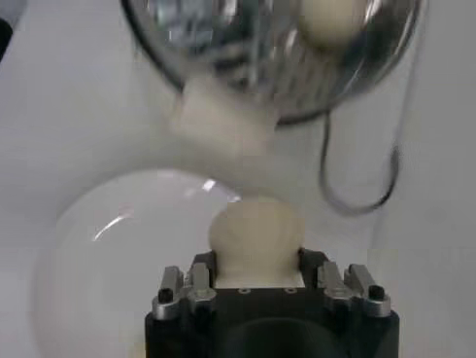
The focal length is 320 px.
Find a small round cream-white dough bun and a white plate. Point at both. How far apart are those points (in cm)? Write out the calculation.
Small round cream-white dough bun: pixel (330, 17), depth: about 34.2 cm
White plate: pixel (129, 232), depth: about 42.5 cm
Offset across the image: about 34.4 cm
Depth offset = 42.5 - 34.2 = 8.3 cm
Straight-line distance = sqrt(offset across the image^2 + depth offset^2) = sqrt(34.4^2 + 8.3^2) = 35.4 cm
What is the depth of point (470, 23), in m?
0.50
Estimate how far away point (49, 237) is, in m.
0.38
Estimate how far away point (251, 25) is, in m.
0.34
